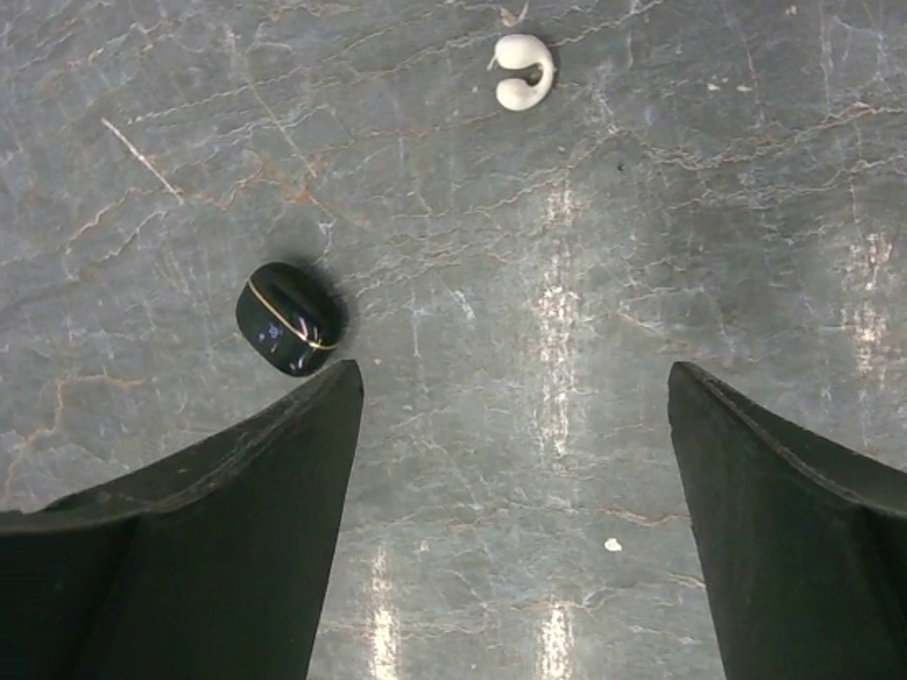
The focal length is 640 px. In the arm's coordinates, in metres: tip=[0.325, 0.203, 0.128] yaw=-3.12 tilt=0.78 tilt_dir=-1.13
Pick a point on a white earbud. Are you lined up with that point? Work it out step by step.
White earbud: pixel (520, 51)
Where the gripper would land, going straight down: (628, 293)
Gap right in the image ≈ -0.039 m
Gap up in the image ≈ 0.093 m
Image right, in the arm's axes = (cos(yaw), sin(yaw)) = (cos(-3.12), sin(-3.12)) = (-1.000, -0.022)
Image up, in the arm's axes = (-sin(yaw), cos(yaw)) = (0.022, -1.000)
Move = gap right × image right + gap up × image up = -0.039 × (-1.000, -0.022) + 0.093 × (0.022, -1.000) = (0.041, -0.092) m
Target = tip + move = (0.325, 0.203) + (0.041, -0.092) = (0.366, 0.111) m
Distance to move = √(0.041² + (-0.092)²) = 0.101 m
Lined up (within 0.02 m)? 0.101 ≥ 0.02, so no
